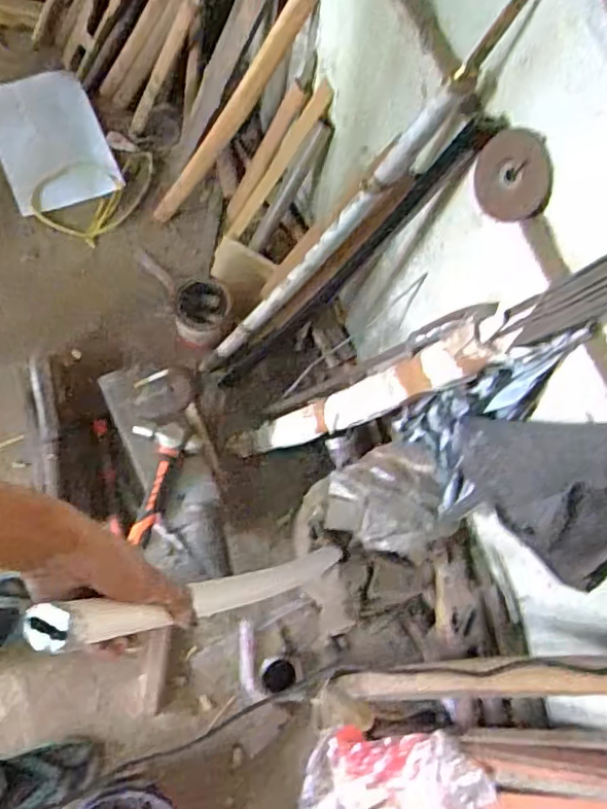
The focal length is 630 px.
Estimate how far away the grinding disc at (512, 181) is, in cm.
72.2
